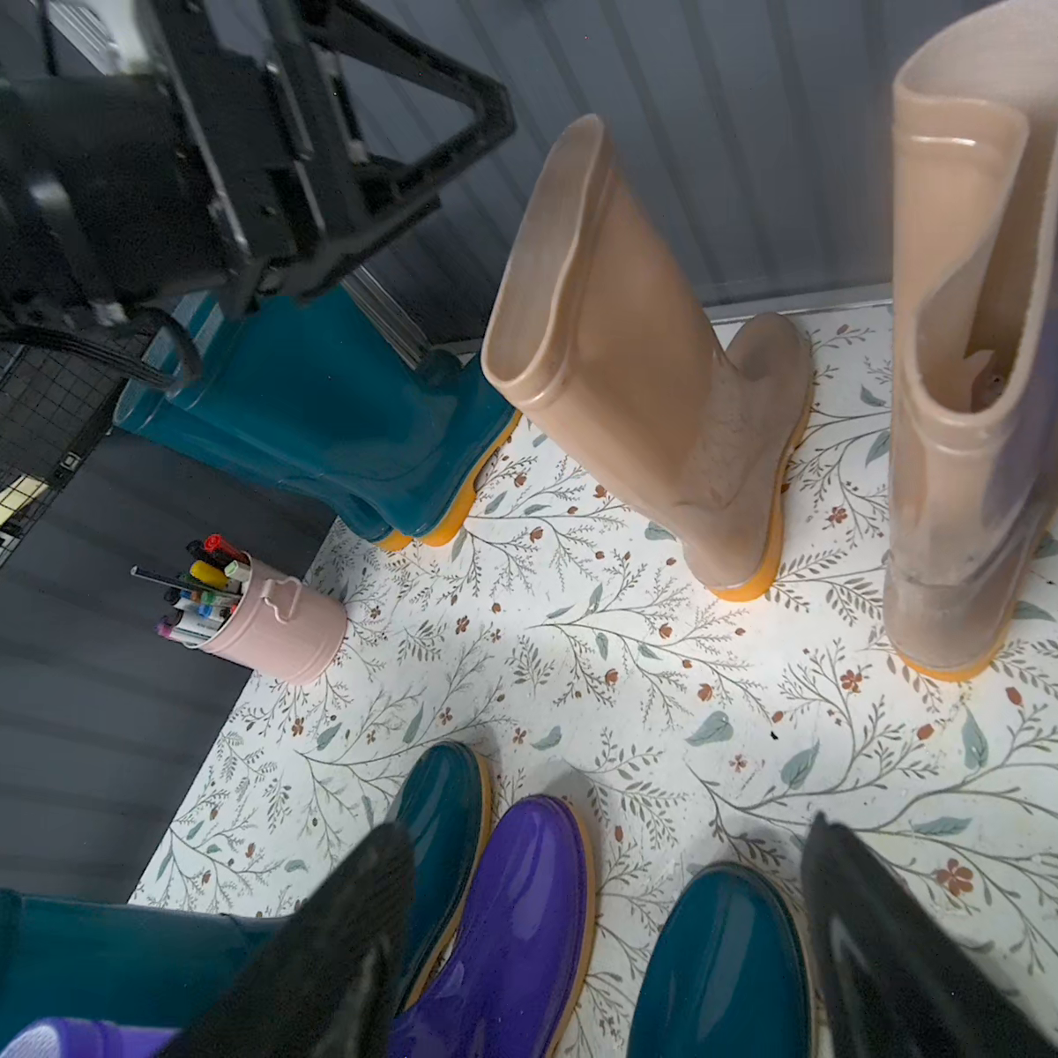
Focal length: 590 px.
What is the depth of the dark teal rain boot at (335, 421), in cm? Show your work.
Actual size ≈ 13.4 cm
Opposite edges: (307, 473), (383, 338)
Size in the image = √((383 - 307)² + (473 - 338)²) = 155 px
Distance from the camera = focal length × actual size / size in the image = 590 × 13.4 / 155 = 51.0 cm
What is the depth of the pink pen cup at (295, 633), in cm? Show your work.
Actual size ≈ 10.4 cm
Opposite edges: (237, 608), (337, 652)
Size in the image = √((337 - 237)² + (652 - 608)²) = 109 px
Distance from the camera = focal length × actual size / size in the image = 590 × 10.4 / 109 = 56.3 cm
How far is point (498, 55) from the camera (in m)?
0.49
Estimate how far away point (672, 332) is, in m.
0.31
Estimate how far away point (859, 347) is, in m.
0.49
